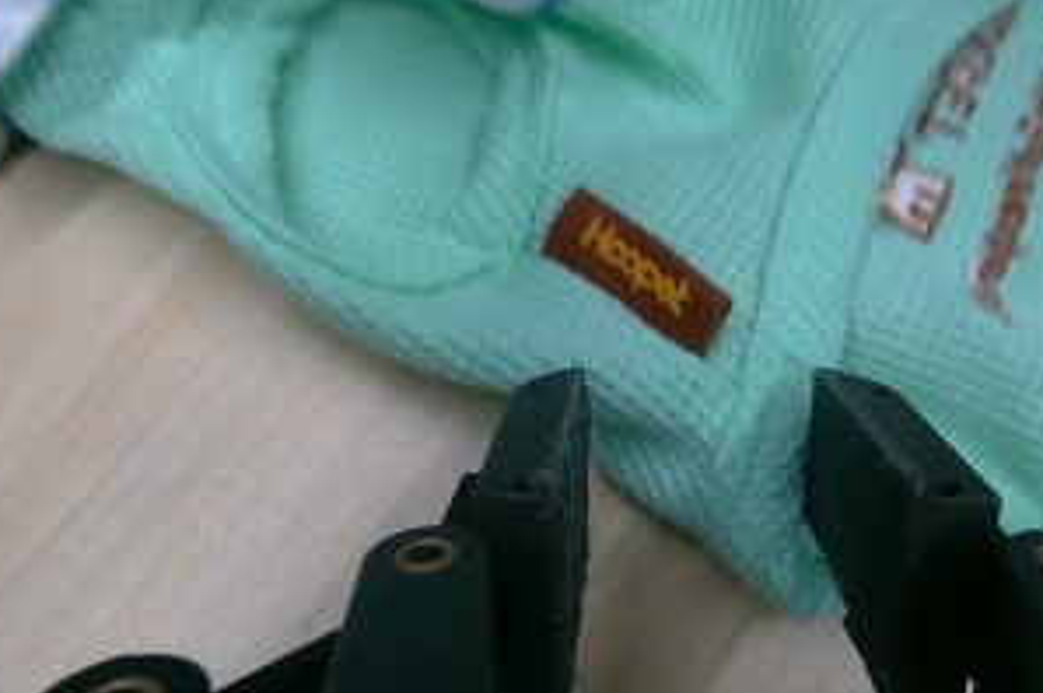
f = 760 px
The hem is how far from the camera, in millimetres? 94
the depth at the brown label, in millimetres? 100
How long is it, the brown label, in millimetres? 26
